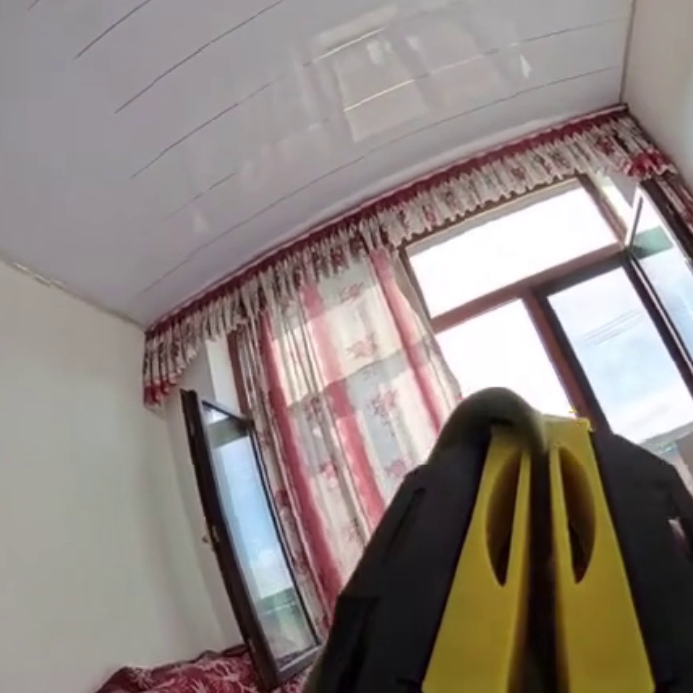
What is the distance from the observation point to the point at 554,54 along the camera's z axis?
1.917m

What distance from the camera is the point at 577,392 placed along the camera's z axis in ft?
6.368

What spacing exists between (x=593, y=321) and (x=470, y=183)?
1024 millimetres

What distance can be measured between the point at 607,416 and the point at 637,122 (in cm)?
172.6

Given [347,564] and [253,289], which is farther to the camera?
[253,289]

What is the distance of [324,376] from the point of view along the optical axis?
2.337 meters

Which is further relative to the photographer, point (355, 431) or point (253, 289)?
point (253, 289)

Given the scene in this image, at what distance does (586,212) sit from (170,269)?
7.625 feet

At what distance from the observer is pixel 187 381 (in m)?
2.619

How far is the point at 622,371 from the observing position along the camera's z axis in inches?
75.69

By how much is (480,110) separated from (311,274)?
1247 millimetres

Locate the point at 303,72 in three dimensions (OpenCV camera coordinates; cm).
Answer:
(-26.5, -117.2, 186.8)

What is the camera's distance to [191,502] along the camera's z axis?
7.774ft

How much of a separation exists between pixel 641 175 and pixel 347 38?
160.0cm

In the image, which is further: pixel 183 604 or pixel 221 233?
pixel 221 233

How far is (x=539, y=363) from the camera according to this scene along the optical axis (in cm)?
206.0

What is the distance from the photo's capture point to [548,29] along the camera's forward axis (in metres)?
1.788

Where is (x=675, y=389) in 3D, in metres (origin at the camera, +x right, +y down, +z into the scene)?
(1.570, 0.165, 1.787)

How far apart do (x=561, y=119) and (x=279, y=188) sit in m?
1.608

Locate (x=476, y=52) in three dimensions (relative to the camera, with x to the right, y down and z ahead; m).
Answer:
(0.486, -1.406, 1.897)

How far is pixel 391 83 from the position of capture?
2.000m
